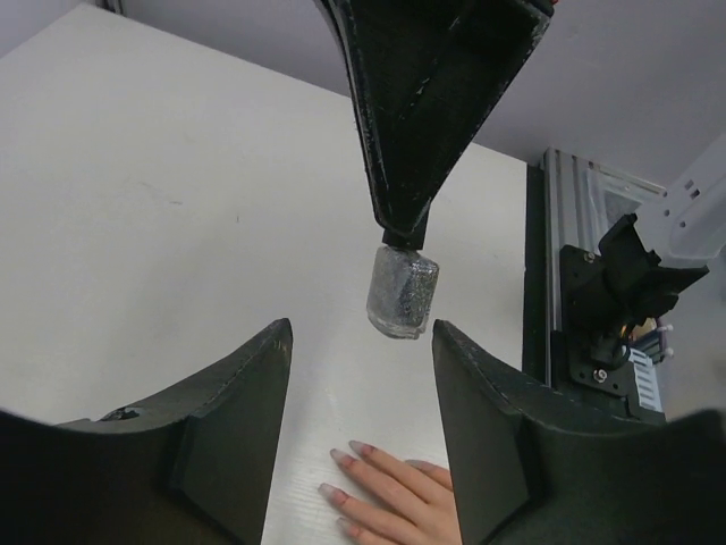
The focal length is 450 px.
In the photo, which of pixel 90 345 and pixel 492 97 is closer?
pixel 492 97

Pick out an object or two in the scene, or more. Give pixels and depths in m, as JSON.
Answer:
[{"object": "small glittery polish bottle", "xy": [403, 293], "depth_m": 0.158}, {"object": "aluminium rail", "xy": [553, 216], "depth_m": 0.634}]

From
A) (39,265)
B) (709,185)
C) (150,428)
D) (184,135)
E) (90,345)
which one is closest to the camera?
(150,428)

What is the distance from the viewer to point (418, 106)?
0.486 ft

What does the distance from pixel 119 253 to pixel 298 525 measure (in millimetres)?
304

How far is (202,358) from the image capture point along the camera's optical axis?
0.403 m

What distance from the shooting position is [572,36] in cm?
58.6

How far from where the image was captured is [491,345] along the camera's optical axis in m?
0.488

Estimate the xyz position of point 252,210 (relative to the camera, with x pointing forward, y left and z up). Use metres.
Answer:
(0.507, 0.129, 0.078)

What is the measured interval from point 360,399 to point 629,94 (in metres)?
0.574

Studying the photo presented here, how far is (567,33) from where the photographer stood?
1.918ft

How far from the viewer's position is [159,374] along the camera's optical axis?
38.5cm

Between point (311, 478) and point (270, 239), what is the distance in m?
0.251

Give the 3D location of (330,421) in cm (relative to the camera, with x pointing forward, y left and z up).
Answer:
(40.0, 3.1, -12.8)

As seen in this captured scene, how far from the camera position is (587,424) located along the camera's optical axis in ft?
0.222

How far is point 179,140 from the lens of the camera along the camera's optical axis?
53.8 cm

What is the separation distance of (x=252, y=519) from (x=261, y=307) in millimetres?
351

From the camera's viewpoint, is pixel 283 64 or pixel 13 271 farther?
pixel 283 64
